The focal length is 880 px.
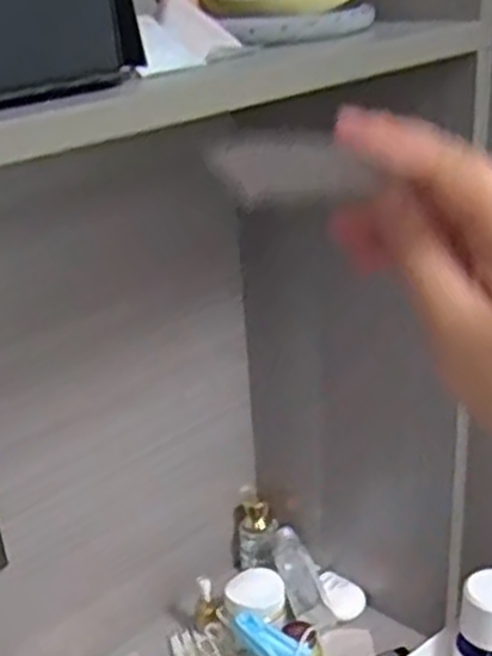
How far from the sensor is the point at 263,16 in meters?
0.585

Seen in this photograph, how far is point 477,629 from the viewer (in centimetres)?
66.6

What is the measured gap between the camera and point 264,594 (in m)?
0.855

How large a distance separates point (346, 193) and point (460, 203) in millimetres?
50

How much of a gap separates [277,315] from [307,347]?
0.042 meters

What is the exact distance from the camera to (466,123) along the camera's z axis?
652 mm

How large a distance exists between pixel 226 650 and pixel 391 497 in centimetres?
21.6

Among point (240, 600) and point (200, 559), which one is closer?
point (240, 600)

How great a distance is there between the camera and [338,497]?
883 millimetres

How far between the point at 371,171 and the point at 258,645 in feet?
1.909

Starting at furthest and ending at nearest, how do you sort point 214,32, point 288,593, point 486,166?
point 288,593
point 214,32
point 486,166

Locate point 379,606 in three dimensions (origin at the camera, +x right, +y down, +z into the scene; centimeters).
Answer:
(13.7, 28.6, 88.1)

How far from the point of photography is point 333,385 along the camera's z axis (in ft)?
2.740

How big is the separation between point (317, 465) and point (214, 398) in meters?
0.130

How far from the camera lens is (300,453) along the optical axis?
90.3cm

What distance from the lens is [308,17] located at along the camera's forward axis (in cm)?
57.8

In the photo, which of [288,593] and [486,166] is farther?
[288,593]

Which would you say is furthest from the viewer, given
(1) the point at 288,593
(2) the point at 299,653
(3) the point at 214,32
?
(1) the point at 288,593

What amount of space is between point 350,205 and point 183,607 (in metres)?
0.665

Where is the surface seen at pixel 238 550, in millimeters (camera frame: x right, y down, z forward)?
(-8, 246, 952)

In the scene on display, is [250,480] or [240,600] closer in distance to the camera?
[240,600]

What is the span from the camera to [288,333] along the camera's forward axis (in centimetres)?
84.3

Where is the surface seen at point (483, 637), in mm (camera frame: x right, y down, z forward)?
(184, 240, 666)
